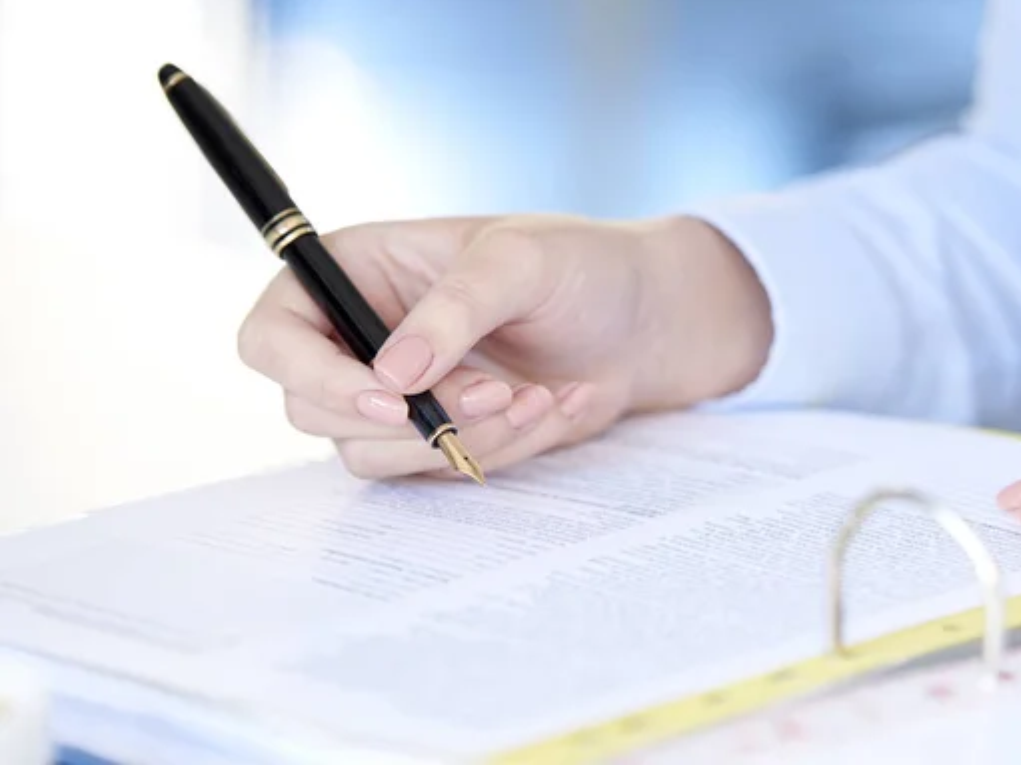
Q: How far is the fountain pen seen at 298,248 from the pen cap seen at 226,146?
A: 36 millimeters
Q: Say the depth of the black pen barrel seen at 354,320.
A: 726 millimeters
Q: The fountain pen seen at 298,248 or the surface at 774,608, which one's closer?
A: the surface at 774,608
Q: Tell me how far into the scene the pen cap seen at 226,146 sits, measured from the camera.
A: 743 millimeters
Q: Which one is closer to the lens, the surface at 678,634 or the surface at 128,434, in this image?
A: the surface at 678,634
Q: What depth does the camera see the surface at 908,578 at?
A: 621 millimeters
